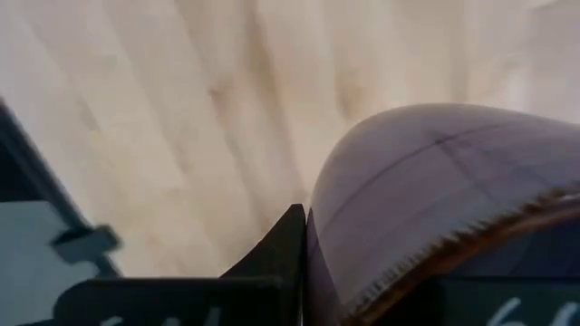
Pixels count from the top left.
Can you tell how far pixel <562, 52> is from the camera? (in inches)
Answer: 8.1 in
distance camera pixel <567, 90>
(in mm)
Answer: 216 mm
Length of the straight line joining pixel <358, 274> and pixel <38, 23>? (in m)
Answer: 0.244 m
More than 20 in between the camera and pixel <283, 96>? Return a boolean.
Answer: false
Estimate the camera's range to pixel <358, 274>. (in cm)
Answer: 6.4 cm
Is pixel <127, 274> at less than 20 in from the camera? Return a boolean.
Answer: true
